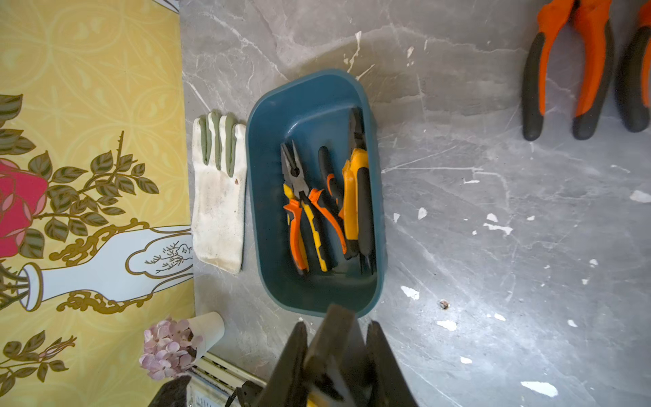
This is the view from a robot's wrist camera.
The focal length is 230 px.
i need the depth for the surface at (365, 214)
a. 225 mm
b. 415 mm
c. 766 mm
a. 225 mm
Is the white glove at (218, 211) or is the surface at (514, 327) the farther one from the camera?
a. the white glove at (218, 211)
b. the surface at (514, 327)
a. the white glove at (218, 211)
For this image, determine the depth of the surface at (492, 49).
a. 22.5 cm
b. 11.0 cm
a. 22.5 cm
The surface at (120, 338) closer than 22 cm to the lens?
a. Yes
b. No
b. No
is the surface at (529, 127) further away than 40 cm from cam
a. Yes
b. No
b. No
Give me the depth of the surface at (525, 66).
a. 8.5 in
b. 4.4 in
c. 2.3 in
a. 8.5 in
